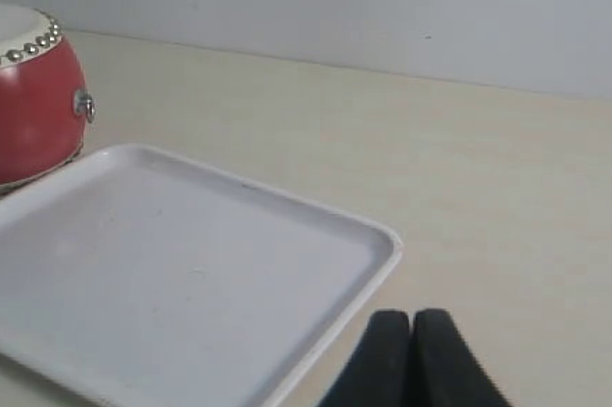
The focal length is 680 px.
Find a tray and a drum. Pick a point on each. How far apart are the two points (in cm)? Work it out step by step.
Tray: at (173, 288), depth: about 40.3 cm
Drum: at (27, 100), depth: about 45.2 cm
Offset across the image: about 16.0 cm
Depth offset = 45.2 - 40.3 = 4.9 cm
Distance = sqrt(offset across the image^2 + depth offset^2) = sqrt(16.0^2 + 4.9^2) = 16.7 cm
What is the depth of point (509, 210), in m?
0.491
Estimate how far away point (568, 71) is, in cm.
66.3
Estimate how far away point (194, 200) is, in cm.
48.2
